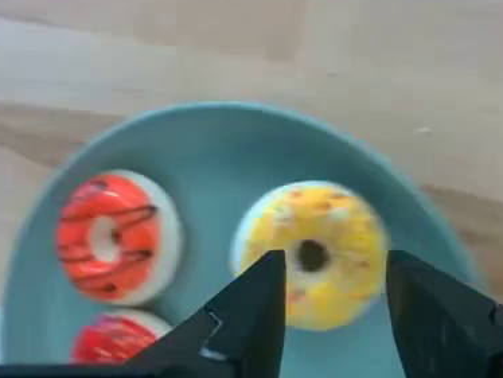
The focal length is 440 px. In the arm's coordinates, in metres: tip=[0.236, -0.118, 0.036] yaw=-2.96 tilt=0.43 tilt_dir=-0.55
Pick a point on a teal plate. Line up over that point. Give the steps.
Teal plate: at (219, 149)
Where the gripper would land: (364, 255)
Offset right in the picture: about -0.055 m
Offset up in the picture: about 0.032 m
Picture right, in the arm's axes = (cos(yaw), sin(yaw)) = (cos(-2.96), sin(-2.96)) = (-0.984, -0.181)
Picture up, in the arm's axes = (-sin(yaw), cos(yaw)) = (0.181, -0.984)
Move = offset right * picture right + offset up * picture up = -0.055 * (-0.984, -0.181) + 0.032 * (0.181, -0.984) = (0.060, -0.022) m
Goal = tip + move = (0.236, -0.118) + (0.060, -0.022) = (0.296, -0.140) m
Distance to move = sqrt(0.060^2 + (-0.022)^2) = 0.064 m
Lined up before moving (within 0.02 m)? 0.064 >= 0.02, so no
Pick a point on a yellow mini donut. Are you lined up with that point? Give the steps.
Yellow mini donut: at (312, 221)
Where the gripper would land: (364, 255)
Offset right in the picture: about -0.015 m
Offset up in the picture: about 0.010 m
Picture right, in the arm's axes = (cos(yaw), sin(yaw)) = (cos(-2.96), sin(-2.96)) = (-0.984, -0.181)
Picture up, in the arm's axes = (-sin(yaw), cos(yaw)) = (0.181, -0.984)
Move = offset right * picture right + offset up * picture up = -0.015 * (-0.984, -0.181) + 0.010 * (0.181, -0.984) = (0.017, -0.007) m
Goal = tip + move = (0.236, -0.118) + (0.017, -0.007) = (0.253, -0.125) m
Distance to move = sqrt(0.017^2 + (-0.007)^2) = 0.018 m
Lined up (within 0.02 m)? 0.018 < 0.02, so yes
